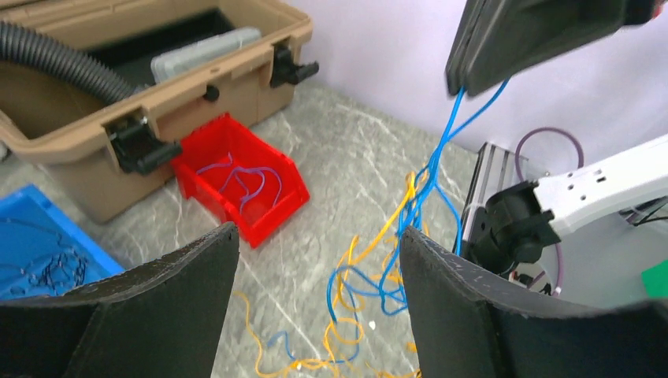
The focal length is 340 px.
Measure the point at 191,290 to the point at 580,105, straight line. (Unit: millimetres)

702 millimeters

What depth would a depth sensor at the camera report for the point at 231,337? (Unit: millimetres)

407 millimeters

Distance of the point at 310,91 from the lens? (Unit: millimetres)

732 millimeters

Tell me which of the point at 643,200 and the point at 172,298 sits nearer to the lens.

the point at 172,298

Looking at this photo, is the point at 191,290 or the point at 326,357 farther from where the picture was taken?

the point at 326,357

What depth does the camera see the point at 580,105 at? (Unit: millimetres)

586 millimeters

